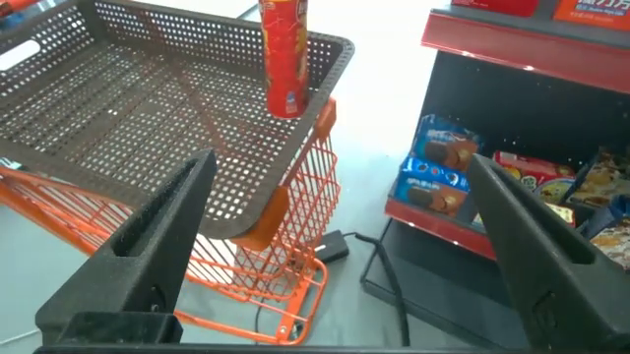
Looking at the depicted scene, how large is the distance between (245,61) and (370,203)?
812 mm

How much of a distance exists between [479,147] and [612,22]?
32.5 cm

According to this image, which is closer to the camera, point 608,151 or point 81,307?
point 81,307

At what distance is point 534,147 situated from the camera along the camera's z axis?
0.671m

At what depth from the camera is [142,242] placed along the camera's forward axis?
8.6 cm

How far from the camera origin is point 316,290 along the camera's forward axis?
100.2 cm

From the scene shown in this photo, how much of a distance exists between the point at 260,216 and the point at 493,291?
3.008ft

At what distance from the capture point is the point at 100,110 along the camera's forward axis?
0.499m

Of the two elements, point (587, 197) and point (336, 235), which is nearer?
point (587, 197)

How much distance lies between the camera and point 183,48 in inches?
22.63

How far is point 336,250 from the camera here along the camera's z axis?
42.61 inches

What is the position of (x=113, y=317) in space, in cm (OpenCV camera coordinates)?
(-4.0, 2.7, 6.4)

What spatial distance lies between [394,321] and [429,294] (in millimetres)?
130

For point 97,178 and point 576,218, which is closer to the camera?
point 97,178

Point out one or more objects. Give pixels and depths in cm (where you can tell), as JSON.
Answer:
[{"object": "brown basket", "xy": [118, 108], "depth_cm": 50.2}, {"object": "orange cart", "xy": [295, 246]}, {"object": "cart can", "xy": [283, 54], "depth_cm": 39.1}]

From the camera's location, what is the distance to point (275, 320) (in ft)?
3.235

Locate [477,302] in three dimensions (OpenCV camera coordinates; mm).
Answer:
(466, 353, 939)

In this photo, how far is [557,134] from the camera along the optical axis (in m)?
0.634
